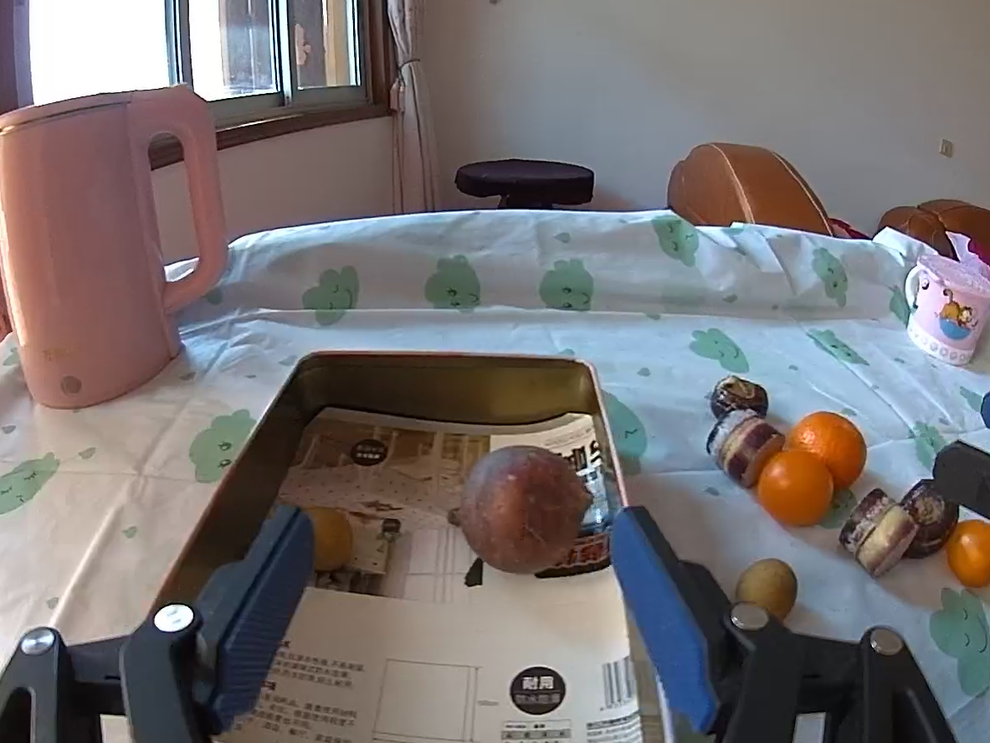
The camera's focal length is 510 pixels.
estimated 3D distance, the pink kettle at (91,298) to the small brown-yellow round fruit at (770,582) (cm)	41
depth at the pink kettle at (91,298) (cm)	28
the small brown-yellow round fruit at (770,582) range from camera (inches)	6
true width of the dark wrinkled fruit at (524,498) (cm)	4
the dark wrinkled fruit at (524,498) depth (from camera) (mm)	173
